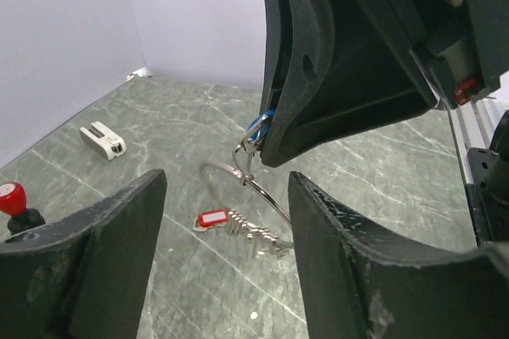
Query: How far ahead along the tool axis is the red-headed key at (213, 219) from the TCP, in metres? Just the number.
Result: 0.127
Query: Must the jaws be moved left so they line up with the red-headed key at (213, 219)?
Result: Yes
